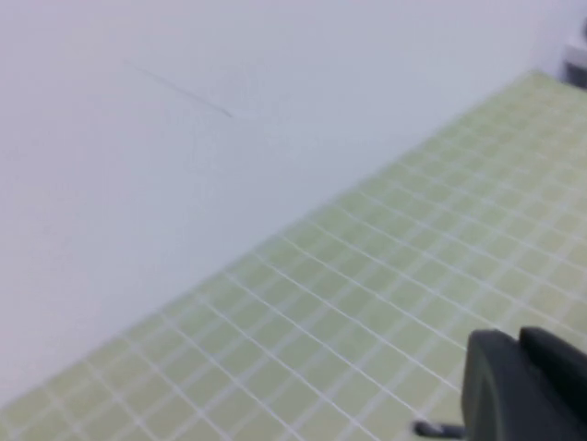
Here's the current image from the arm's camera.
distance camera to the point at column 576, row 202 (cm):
76.8
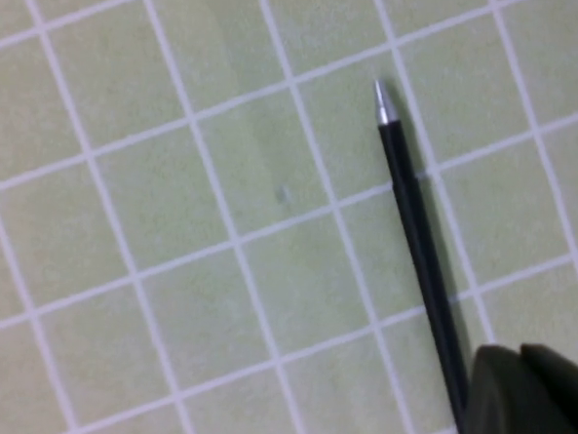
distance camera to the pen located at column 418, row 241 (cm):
22.2
